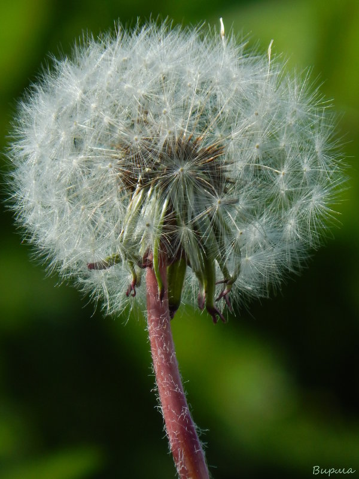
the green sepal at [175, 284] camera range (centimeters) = 11
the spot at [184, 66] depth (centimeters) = 12
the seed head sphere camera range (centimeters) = 11
